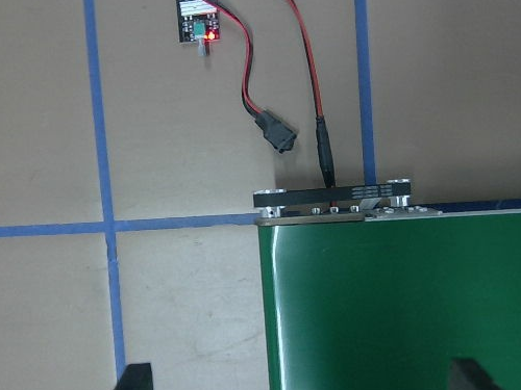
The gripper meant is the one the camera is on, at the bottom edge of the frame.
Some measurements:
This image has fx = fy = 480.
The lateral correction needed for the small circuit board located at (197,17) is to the left.
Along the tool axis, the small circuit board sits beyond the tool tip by 11.0 inches.
